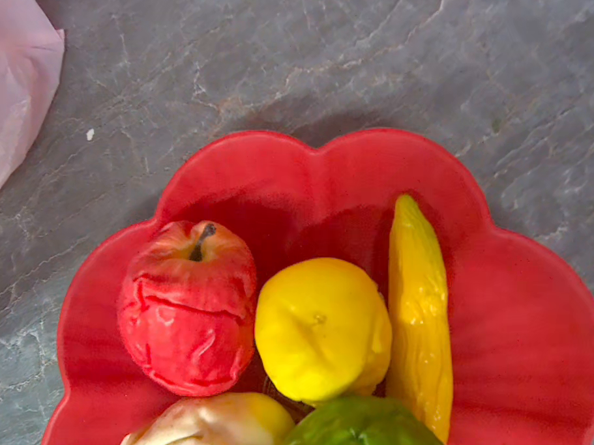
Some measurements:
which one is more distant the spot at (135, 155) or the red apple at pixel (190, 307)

The spot at (135, 155)

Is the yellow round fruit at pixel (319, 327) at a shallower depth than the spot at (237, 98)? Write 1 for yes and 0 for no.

1

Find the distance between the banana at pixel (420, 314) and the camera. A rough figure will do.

20 cm

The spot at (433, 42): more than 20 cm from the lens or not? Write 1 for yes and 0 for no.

1

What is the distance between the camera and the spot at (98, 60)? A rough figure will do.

32 cm

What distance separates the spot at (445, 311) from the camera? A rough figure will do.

20 cm

